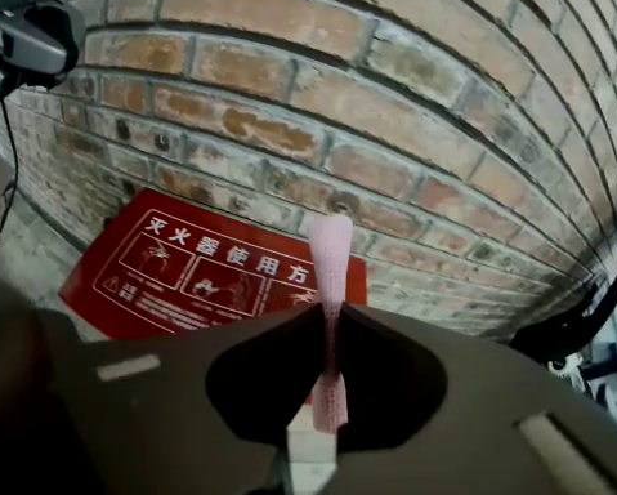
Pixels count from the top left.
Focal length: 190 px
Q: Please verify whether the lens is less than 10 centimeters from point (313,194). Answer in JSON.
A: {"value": false}
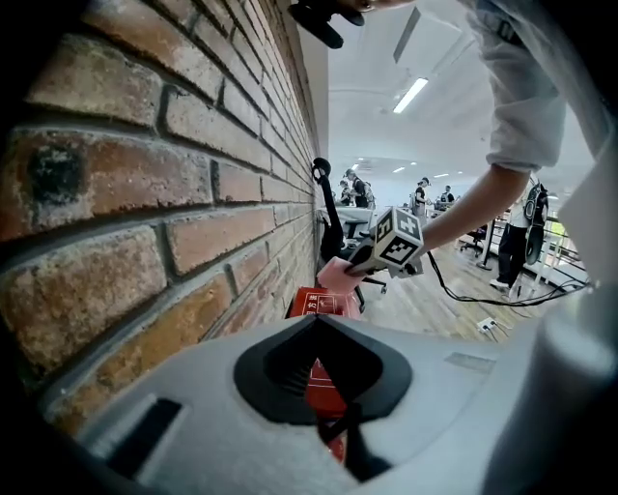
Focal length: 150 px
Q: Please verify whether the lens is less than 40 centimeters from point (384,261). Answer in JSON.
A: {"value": true}
